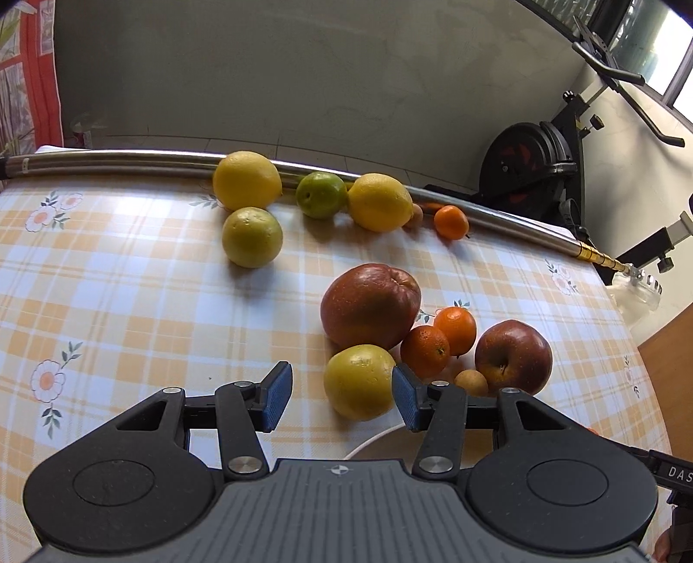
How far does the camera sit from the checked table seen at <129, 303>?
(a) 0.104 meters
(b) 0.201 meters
(b) 0.201 meters
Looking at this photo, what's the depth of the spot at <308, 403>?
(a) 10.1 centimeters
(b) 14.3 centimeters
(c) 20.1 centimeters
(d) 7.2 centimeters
(c) 20.1 centimeters
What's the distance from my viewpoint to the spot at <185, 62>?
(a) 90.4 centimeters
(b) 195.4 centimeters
(a) 90.4 centimeters
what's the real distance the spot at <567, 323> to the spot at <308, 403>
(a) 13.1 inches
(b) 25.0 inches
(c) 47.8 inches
(a) 13.1 inches
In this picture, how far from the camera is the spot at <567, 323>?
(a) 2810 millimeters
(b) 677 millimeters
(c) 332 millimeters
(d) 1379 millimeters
(c) 332 millimeters
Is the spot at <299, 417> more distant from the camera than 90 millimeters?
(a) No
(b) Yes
(b) Yes
